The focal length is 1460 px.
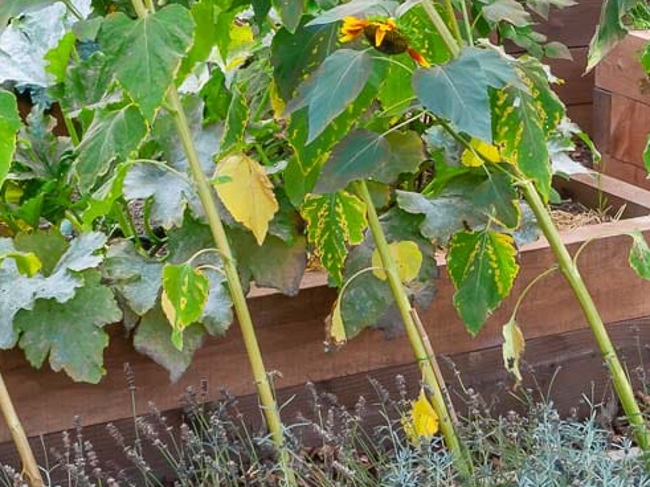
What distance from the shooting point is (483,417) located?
3.11m

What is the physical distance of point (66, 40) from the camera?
112 inches

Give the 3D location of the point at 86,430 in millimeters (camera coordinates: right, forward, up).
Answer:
(-490, 2977, -386)

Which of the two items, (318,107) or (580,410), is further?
(580,410)

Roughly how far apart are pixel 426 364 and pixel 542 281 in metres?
0.64

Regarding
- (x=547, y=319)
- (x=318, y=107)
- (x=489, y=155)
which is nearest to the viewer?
(x=318, y=107)

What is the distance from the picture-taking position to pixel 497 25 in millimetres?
4068

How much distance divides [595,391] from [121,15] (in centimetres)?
158

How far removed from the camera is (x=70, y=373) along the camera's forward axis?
273 cm

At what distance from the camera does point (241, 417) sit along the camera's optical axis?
117 inches

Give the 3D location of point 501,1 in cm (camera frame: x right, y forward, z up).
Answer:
(36, 308, 50)

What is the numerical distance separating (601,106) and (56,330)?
2975mm

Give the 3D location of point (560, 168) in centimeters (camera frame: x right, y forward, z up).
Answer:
(56, 355, 18)

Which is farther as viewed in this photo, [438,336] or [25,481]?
[438,336]

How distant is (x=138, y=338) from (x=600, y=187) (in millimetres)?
1592

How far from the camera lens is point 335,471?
2994 mm

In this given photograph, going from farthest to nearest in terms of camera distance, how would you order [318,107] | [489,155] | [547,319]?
1. [547,319]
2. [489,155]
3. [318,107]

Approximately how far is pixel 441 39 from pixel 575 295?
29.7 inches

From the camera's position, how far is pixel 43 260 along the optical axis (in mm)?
2931

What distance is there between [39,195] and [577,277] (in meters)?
1.15

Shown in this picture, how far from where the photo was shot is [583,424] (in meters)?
3.21

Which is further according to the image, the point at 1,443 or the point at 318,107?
the point at 1,443

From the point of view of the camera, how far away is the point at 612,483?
2704 millimetres
